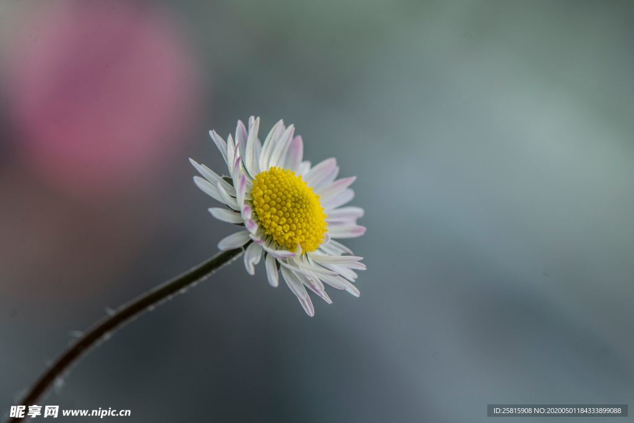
| the yellow pollen disc @ (x=288, y=210) depth estimate | 6.8 cm |
| the point at (x=286, y=155) distance from lens | 7.4 cm |
| range to the white petal @ (x=253, y=150) | 7.1 cm |
| the pink-tipped petal @ (x=346, y=231) camera range | 7.5 cm |
| the white petal @ (x=253, y=150) ↔ the point at (x=280, y=228) distance | 0.9 cm |
| 3D dist the yellow pollen disc @ (x=288, y=210) to the point at (x=291, y=164) | 0.7 cm |
| the white flower head @ (x=285, y=211) depth (from camera) | 6.8 cm |
| range to the point at (x=280, y=228) | 6.7 cm |
